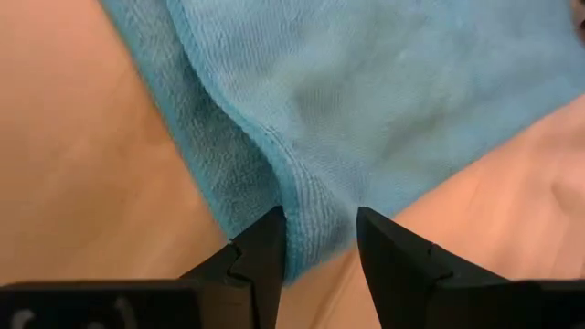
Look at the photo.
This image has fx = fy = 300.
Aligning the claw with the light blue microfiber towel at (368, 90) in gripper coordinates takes 2.5 cm to the right and 4.1 cm up.
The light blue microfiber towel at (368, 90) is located 6.8 cm from the end effector's fingertips.
